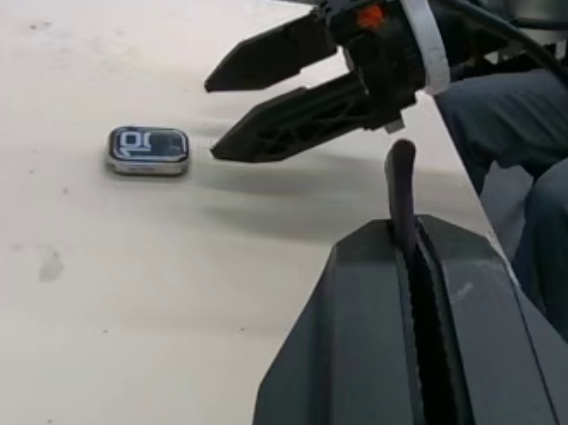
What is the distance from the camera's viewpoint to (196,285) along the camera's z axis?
283mm

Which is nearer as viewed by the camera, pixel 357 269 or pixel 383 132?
pixel 357 269

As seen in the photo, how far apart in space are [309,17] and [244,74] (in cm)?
5.0

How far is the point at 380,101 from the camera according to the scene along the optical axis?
1.005 ft

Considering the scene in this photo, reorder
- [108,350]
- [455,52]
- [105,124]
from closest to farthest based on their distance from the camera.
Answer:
[108,350], [455,52], [105,124]

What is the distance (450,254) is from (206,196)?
0.872ft

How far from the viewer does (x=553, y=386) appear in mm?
64

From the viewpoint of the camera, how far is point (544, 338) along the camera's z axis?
2.70 inches

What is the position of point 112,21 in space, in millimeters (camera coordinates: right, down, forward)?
(-128, -144, 511)

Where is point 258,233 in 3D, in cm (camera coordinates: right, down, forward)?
(-1.2, 1.0, 31.8)

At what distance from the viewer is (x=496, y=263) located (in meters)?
0.078

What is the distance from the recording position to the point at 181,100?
0.418 meters

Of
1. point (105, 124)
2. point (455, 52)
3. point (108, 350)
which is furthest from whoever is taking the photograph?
point (105, 124)

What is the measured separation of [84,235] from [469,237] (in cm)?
24.0

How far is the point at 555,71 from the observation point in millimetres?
327

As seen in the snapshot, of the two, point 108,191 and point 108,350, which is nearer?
point 108,350

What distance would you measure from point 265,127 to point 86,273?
0.101 metres

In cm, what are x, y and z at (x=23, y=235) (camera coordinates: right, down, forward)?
(-10.9, 0.9, 29.3)

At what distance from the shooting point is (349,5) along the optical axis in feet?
0.994

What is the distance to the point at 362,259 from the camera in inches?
3.10

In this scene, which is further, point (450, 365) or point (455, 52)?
point (455, 52)

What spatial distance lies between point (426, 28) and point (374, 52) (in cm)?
2.5

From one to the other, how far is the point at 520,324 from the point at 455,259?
0.44 inches
